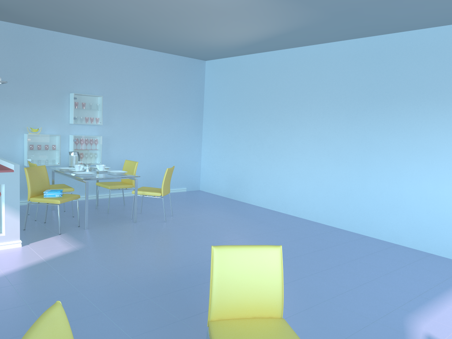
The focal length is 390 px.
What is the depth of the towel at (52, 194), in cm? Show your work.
Edges: (43, 194), (62, 194)
Actual size ≈ 21.7 cm
Size in pixels = 62 - 43 = 19 px
Distance from the camera = focal length · actual size / size in pixels = 390 · 21.7 / 19 = 445.4 cm
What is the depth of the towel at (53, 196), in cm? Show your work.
Edges: (43, 197), (62, 195)
Actual size ≈ 21.5 cm
Size in pixels = √((62 - 43)² + (197 - 195)²) = 19 px
Distance from the camera = focal length · actual size / size in pixels = 390 · 21.5 / 19 = 441.3 cm
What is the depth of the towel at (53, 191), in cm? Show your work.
Edges: (43, 191), (62, 190)
Actual size ≈ 21.7 cm
Size in pixels = √((62 - 43)² + (191 - 190)²) = 19 px
Distance from the camera = focal length · actual size / size in pixels = 390 · 21.7 / 19 = 445.4 cm
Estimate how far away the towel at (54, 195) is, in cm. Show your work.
Edges: (43, 195), (62, 195)
Actual size ≈ 21.5 cm
Size in pixels = 62 - 43 = 19 px
Distance from the camera = focal length · actual size / size in pixels = 390 · 21.5 / 19 = 441.3 cm
